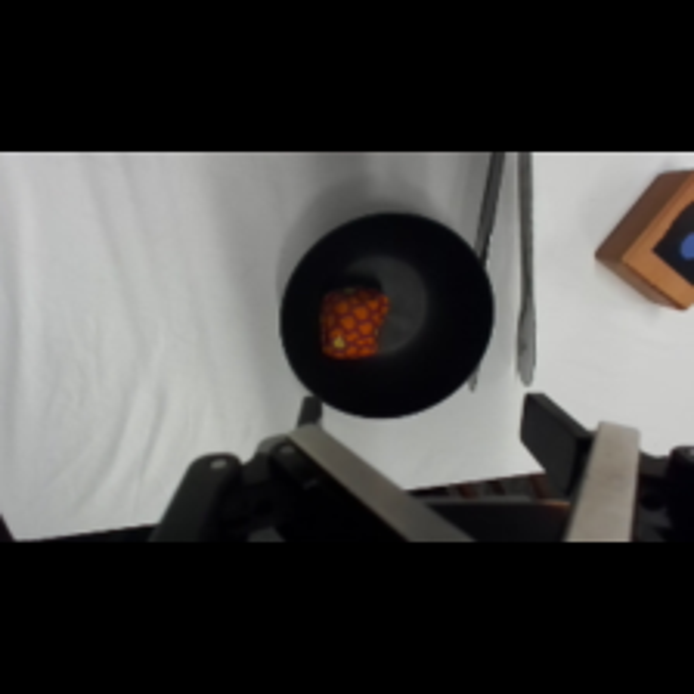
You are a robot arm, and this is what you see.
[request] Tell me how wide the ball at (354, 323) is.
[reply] 2.2 inches
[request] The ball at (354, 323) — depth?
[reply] 13.1 inches
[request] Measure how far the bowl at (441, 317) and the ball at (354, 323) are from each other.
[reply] 3.3 inches
